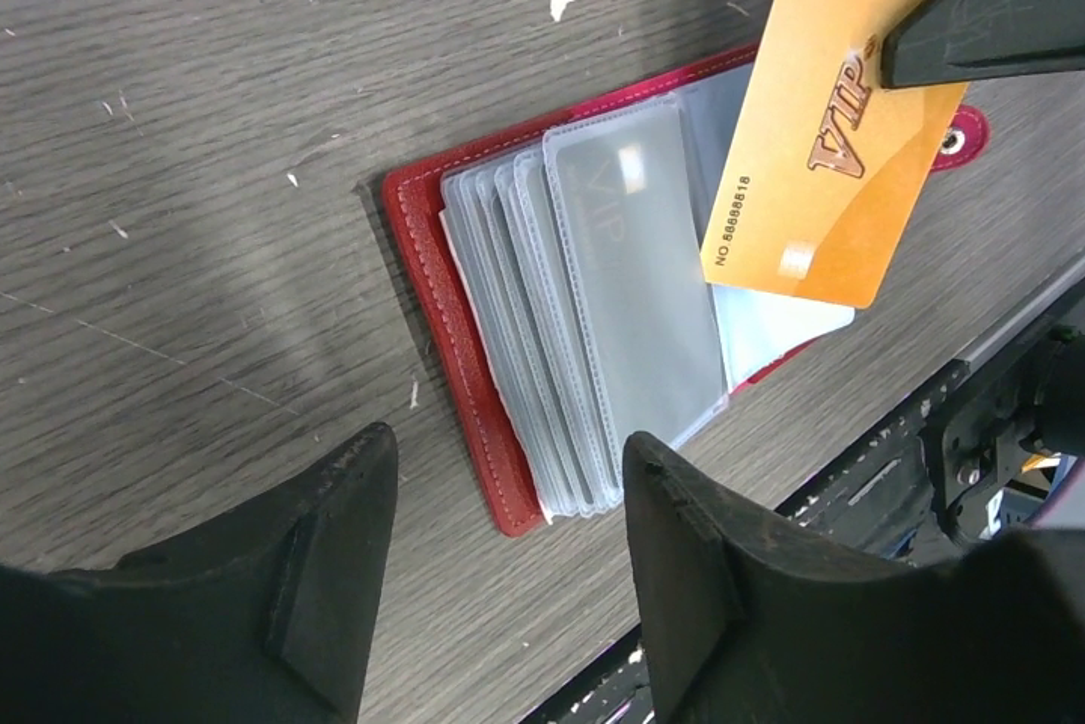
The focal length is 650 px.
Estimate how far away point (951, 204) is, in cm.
28.0
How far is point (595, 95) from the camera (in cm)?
17.4
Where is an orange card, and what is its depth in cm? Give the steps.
Position in the image: (835, 144)
Opposite edges: (738, 119), (926, 174)
Span in the image = sqrt((926 - 738)**2 + (174 - 119)**2) = 196 px
Actual span ~ 5.4 cm
Distance = focal length * actual span / span in the image = 650 * 5.4 / 196 = 17.9 cm
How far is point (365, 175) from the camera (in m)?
0.146
